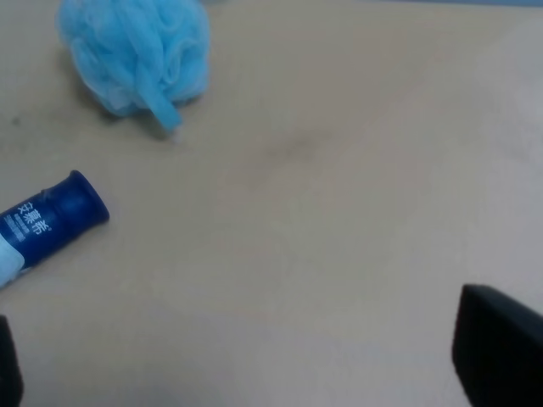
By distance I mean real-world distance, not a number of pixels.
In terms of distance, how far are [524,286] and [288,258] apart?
0.182 m

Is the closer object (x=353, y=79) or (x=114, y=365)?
(x=114, y=365)

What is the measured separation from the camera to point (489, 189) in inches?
17.92

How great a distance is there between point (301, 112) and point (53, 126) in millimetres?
238

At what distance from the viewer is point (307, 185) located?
45.9 cm

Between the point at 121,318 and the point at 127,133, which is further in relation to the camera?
the point at 127,133

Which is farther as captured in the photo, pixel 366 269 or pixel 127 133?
pixel 127 133

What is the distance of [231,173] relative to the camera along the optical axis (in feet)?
1.531

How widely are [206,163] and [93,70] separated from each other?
0.125 metres

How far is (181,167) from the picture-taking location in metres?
0.471

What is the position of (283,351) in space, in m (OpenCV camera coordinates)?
(0.005, 0.098, 0.374)

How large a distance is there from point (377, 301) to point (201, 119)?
0.795 feet

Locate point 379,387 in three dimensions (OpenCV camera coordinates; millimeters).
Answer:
(71, 118, 360)

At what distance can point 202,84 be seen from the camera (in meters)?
0.498

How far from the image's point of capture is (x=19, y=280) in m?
0.406

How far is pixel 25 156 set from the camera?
0.478 meters

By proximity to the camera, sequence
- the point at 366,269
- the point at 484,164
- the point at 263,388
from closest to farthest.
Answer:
the point at 263,388, the point at 366,269, the point at 484,164

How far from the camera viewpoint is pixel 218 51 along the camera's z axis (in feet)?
1.839

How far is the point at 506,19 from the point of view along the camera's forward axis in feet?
1.930

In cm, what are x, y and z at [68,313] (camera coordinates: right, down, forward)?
(-15.5, 7.4, 39.1)

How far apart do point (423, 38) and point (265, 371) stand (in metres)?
0.401

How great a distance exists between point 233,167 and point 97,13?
170mm

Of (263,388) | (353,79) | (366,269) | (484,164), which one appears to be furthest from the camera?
(353,79)
